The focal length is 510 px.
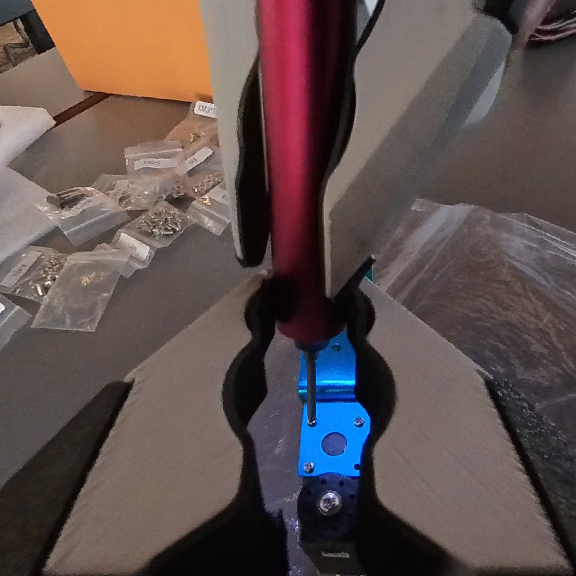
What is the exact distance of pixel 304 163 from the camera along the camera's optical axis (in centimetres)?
11.0

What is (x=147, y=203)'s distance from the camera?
1.144 ft

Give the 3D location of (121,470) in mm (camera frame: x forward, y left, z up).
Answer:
(75, 25, -28)

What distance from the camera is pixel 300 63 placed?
0.324 feet

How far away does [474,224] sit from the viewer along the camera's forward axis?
0.914ft

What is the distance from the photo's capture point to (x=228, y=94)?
0.396 feet

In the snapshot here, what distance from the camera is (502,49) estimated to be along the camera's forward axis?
0.094 metres

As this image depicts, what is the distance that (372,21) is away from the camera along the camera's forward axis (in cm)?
9.9

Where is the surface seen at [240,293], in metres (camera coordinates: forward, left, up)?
(0.120, 0.011, -0.002)

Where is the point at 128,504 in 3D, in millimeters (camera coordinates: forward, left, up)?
(70, 22, -31)

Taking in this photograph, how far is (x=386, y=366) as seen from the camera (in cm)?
9.5

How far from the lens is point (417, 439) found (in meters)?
0.079
